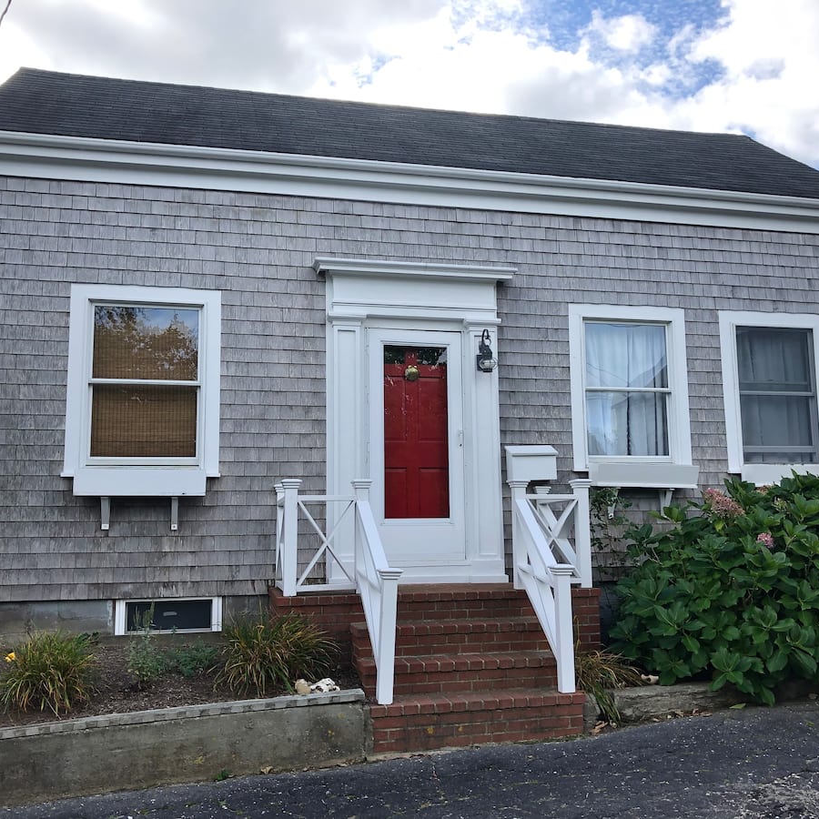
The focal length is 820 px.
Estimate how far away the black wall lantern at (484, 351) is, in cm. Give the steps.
Edges: (484, 329), (487, 373)
True size ≈ 34.3 cm
Size in pixels = √((487 - 484)² + (373 - 329)²) = 44 px
Distance from the camera = focal length × true size / size in pixels = 820 × 34.3 / 44 = 639.2 cm
